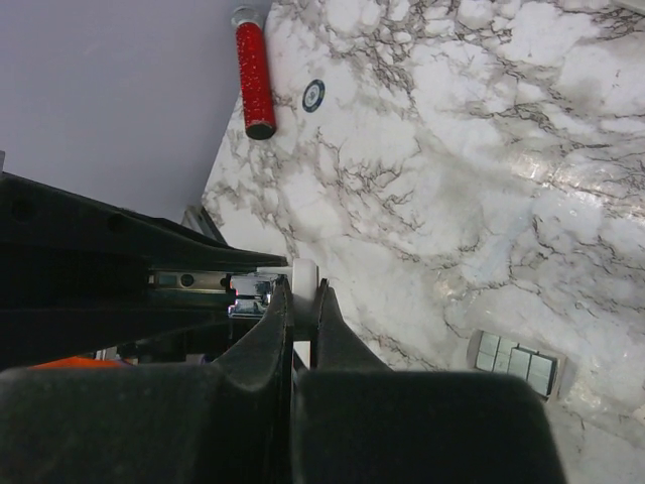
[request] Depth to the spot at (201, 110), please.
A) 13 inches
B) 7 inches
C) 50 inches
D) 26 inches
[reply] D) 26 inches
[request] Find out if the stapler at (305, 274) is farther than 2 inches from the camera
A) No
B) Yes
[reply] B) Yes
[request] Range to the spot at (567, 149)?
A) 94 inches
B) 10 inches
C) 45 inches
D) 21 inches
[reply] B) 10 inches
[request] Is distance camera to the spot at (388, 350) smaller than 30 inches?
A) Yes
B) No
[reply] A) Yes
